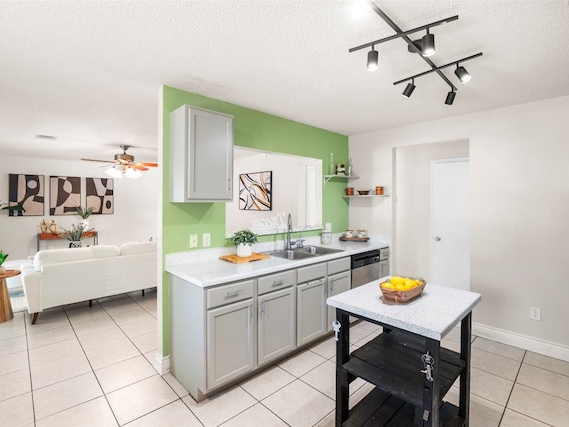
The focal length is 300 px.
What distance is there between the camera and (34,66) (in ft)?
7.01

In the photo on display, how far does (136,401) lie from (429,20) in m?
3.11

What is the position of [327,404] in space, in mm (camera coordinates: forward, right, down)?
(2176, 308, 1377)

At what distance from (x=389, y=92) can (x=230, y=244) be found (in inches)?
81.8

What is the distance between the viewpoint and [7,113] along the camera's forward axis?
3.18m

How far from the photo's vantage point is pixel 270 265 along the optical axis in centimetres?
259

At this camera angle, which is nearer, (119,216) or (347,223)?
(347,223)

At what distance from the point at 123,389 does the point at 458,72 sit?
3.36 metres

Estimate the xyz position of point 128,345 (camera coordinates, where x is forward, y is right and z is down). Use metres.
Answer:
(3.00, -1.59, 1.34)

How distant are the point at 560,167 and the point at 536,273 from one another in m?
1.03

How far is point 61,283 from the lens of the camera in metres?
3.56

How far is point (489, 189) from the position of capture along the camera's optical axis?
3248 mm

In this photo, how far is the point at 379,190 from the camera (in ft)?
13.2

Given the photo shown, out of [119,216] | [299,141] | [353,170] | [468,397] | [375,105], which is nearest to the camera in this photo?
[468,397]

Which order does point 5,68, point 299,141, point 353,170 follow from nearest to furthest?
point 5,68 → point 299,141 → point 353,170

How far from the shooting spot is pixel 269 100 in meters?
2.91

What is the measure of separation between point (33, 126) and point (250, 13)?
374cm

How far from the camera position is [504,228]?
3.16m

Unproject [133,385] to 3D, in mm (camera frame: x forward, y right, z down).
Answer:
(2349, -1203, 1368)

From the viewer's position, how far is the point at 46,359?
271cm

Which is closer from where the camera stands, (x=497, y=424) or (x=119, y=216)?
(x=497, y=424)

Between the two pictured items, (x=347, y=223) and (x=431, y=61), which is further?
(x=347, y=223)

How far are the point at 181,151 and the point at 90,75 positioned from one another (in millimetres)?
900
